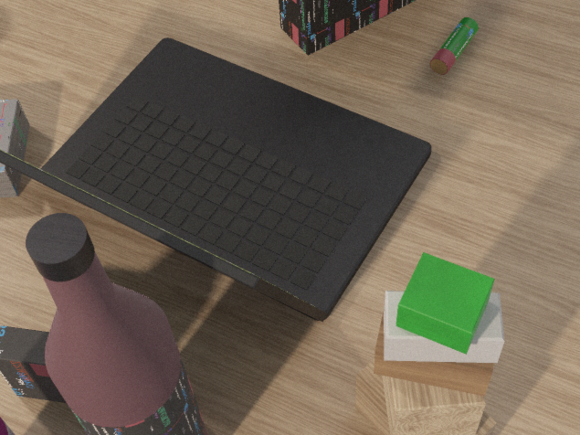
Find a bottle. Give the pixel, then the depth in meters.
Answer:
[109,343], 0.479 meters

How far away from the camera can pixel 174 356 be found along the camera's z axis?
1.733 feet

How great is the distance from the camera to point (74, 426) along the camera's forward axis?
690 mm

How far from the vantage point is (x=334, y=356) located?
2.337 ft

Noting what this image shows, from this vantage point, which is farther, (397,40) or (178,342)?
(397,40)

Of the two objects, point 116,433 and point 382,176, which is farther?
point 382,176

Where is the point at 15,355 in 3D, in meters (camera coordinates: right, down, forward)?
(-0.204, 0.102, 0.647)

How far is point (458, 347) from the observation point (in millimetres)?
498

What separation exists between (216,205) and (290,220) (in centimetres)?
7.0

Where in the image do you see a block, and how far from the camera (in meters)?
[444, 302], 0.490 meters

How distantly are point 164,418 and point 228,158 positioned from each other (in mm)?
329

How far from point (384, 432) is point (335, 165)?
26.2 cm

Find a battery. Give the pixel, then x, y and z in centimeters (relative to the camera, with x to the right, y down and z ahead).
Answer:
(454, 46), at (16.7, -17.4, 88.1)

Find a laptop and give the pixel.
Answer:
(234, 173)

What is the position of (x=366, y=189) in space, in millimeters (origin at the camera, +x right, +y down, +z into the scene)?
(70, -26, 793)

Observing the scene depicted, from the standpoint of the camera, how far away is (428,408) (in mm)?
557

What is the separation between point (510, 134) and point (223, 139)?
10.91 inches

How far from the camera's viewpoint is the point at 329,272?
2.443 feet

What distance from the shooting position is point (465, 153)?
827 millimetres

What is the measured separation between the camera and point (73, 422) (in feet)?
2.27

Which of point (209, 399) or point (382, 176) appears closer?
point (209, 399)
